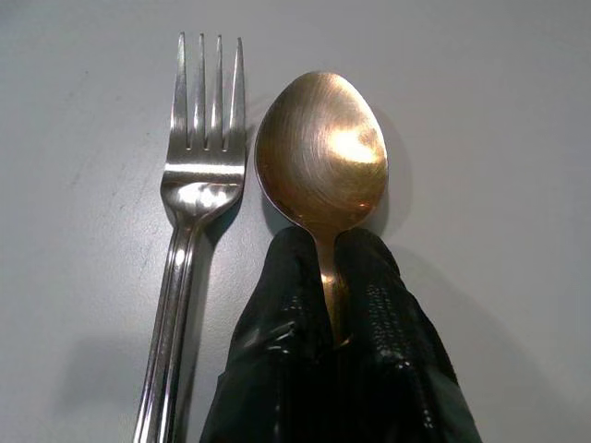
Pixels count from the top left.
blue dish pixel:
can't see any blue dish
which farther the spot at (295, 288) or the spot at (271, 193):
the spot at (271, 193)
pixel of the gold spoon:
(321, 149)
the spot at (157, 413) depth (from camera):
3in
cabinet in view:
nope
